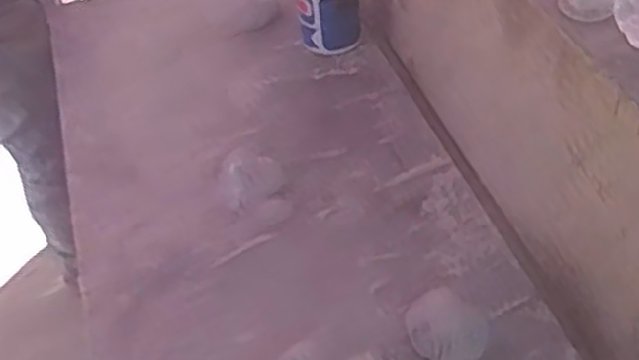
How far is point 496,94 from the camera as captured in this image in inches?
35.23

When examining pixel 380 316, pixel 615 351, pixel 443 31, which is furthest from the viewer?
pixel 443 31

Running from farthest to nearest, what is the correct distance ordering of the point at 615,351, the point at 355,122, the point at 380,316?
the point at 355,122 > the point at 380,316 > the point at 615,351

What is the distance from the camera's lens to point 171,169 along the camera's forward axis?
107.6cm

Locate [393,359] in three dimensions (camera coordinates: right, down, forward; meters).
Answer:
(0.083, 0.193, 0.835)

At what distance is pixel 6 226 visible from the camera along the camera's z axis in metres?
2.331

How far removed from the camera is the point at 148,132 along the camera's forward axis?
1150 mm

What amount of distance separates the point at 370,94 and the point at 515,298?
0.416 meters

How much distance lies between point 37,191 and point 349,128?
0.788 m

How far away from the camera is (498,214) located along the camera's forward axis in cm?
96.5

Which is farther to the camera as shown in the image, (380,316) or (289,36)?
(289,36)

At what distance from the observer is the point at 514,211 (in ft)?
3.153

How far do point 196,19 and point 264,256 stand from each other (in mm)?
532

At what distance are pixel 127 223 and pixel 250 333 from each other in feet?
0.817

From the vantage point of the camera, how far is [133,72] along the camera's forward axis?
1.242m

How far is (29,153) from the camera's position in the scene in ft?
5.019

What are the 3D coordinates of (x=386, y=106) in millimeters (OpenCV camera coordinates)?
(102, -111, 1127)

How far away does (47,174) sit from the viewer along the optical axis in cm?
156.6

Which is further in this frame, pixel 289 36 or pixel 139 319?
pixel 289 36

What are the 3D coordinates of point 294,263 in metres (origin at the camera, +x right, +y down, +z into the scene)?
(-0.027, 0.100, 0.945)

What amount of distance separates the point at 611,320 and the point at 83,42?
95.8 cm

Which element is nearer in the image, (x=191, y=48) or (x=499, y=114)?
(x=499, y=114)

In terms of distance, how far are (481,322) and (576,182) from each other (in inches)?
8.08
